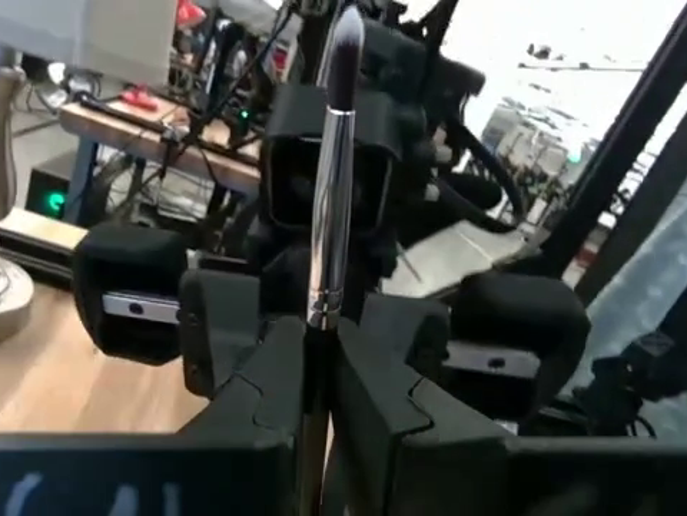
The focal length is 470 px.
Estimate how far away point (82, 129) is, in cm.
145.5
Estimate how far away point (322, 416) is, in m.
0.10
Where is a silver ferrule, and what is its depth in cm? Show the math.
Location: (331, 208)
Edges: (321, 329), (340, 111)
Apparent size = √((340 - 321)² + (329 - 111)²) = 219 px
Actual size ≈ 4.4 cm
Distance = focal length × actual size / apparent size = 470 × 4.4 / 219 = 9.4 cm
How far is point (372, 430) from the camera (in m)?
0.07
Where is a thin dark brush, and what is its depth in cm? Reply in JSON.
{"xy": [354, 30], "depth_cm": 8.5}
